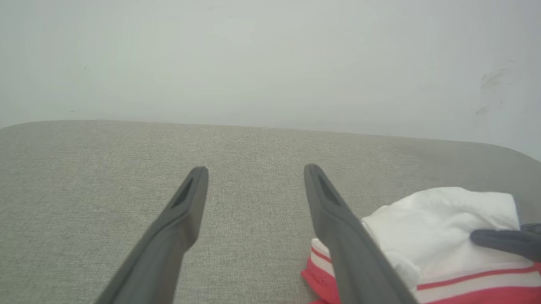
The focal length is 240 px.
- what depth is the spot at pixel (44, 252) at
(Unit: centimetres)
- around 19.9 centimetres
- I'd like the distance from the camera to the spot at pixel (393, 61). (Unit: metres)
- around 0.600 metres
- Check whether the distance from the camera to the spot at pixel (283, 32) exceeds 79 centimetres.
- no
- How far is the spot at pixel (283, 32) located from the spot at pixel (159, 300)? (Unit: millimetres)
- around 569 millimetres
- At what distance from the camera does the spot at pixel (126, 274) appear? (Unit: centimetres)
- around 6.0 centimetres
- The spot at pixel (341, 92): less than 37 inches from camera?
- yes
